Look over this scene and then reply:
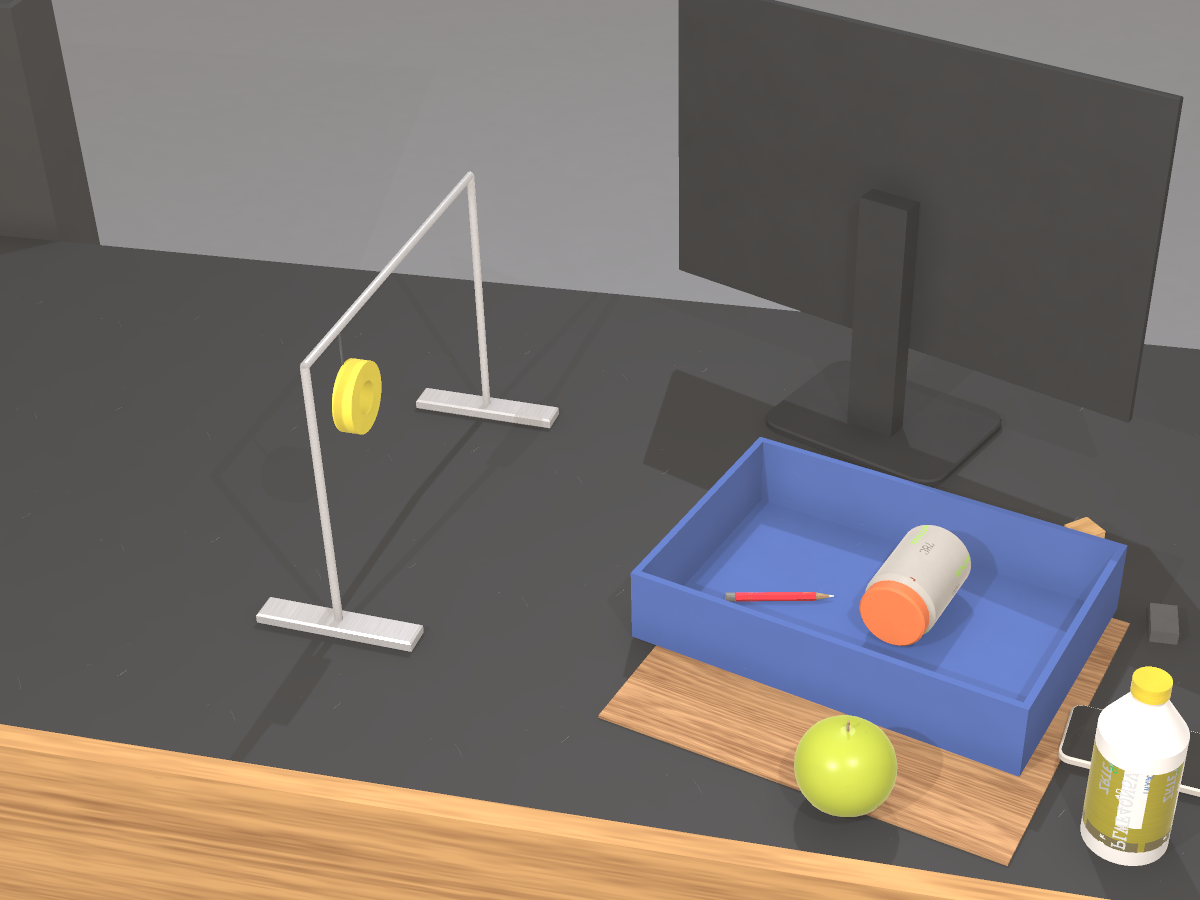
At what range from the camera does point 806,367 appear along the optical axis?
2.113 meters

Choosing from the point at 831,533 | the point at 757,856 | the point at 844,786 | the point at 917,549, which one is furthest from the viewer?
the point at 831,533

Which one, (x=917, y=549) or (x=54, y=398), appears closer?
(x=917, y=549)

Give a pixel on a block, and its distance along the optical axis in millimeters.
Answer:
(1163, 623), 1690 millimeters

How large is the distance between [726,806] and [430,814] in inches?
16.25

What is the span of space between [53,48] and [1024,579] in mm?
1429

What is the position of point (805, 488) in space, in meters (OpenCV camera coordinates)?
(0.208, 0.039, 1.845)

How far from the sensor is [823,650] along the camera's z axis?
1590mm

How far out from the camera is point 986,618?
5.624ft

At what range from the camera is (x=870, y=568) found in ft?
5.849

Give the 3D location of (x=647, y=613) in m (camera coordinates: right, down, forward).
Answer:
(0.044, 0.151, 1.684)

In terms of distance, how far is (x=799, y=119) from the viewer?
1.884m

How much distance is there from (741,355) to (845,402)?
165 mm

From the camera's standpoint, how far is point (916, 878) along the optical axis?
112.3 centimetres

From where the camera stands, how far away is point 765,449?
1.848 meters

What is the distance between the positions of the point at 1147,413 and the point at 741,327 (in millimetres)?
483

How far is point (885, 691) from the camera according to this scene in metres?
1.575

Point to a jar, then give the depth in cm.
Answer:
[915,585], 165.4 cm

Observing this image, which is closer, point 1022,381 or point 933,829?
point 933,829
